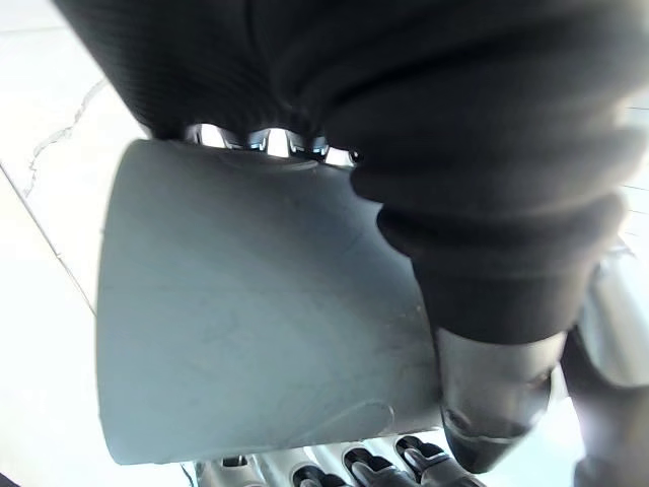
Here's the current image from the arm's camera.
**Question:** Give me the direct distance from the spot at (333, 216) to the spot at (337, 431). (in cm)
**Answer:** about 6.1 centimeters

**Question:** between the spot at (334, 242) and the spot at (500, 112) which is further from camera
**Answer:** the spot at (334, 242)

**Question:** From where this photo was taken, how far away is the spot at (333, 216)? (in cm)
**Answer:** about 8.2 centimeters

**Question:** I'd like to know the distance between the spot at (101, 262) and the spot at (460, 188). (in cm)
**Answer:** about 7.7 centimeters

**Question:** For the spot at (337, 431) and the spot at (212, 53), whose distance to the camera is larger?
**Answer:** the spot at (337, 431)

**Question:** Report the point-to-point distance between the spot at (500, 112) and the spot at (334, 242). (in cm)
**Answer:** about 4.6 centimeters

